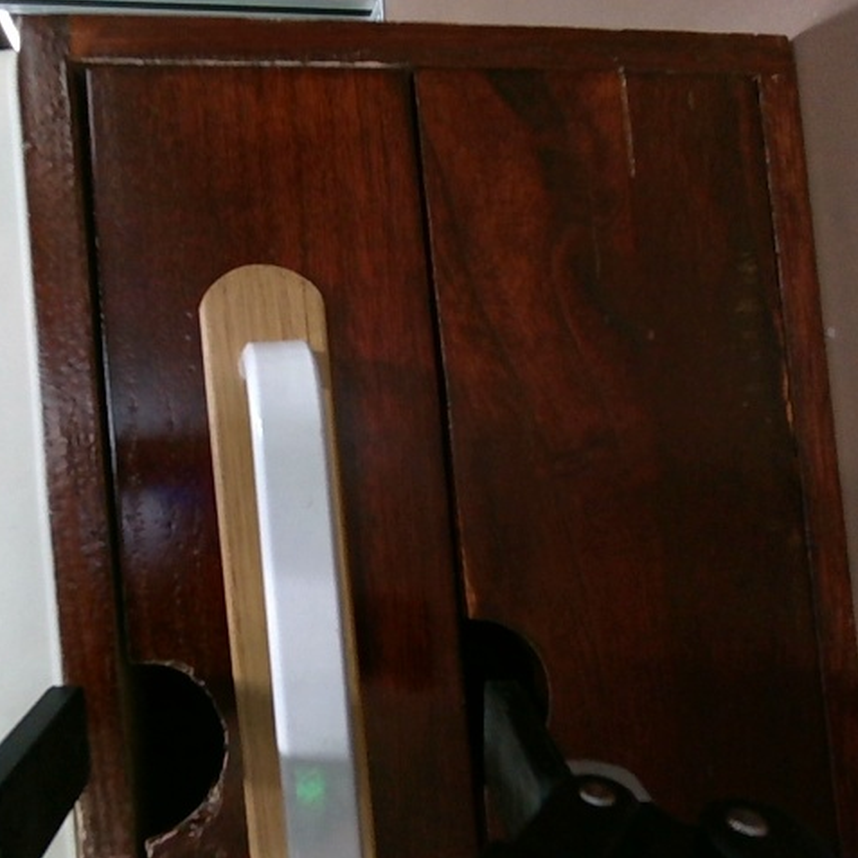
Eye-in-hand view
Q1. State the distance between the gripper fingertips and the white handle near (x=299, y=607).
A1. around 1.4 in

